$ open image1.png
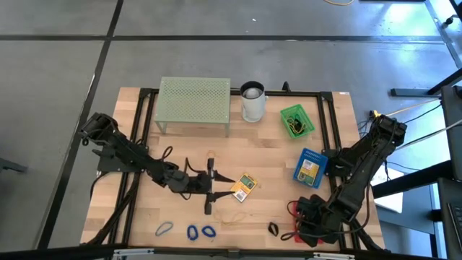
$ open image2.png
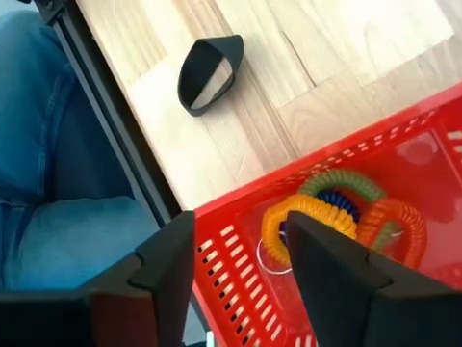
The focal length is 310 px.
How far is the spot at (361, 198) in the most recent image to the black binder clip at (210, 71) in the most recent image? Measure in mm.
about 120 millimeters

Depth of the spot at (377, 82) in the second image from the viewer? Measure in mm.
about 171 millimeters

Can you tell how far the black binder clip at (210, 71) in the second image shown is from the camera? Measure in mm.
about 204 millimeters

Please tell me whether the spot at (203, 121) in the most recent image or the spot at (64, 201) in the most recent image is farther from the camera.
the spot at (64, 201) in the most recent image

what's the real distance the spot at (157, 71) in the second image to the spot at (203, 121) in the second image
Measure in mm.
about 51 millimeters

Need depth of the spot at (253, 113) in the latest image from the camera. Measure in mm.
about 199 millimeters

